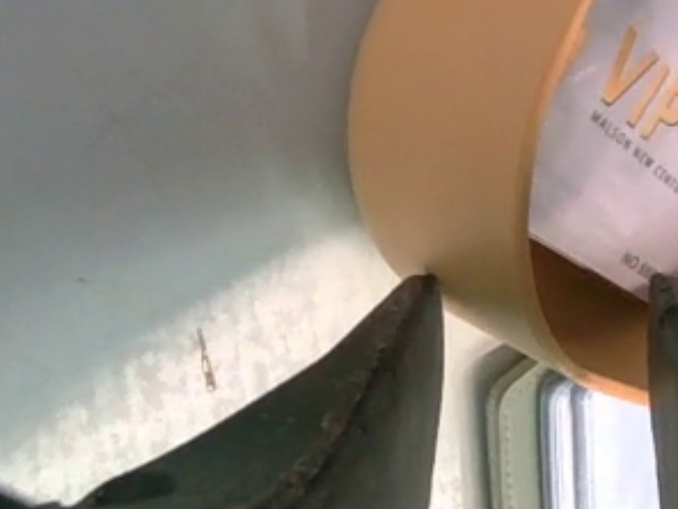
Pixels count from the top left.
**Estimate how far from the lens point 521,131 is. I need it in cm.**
12.0 cm

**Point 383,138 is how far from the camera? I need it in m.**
0.142 m

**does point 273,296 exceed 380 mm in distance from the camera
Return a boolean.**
False

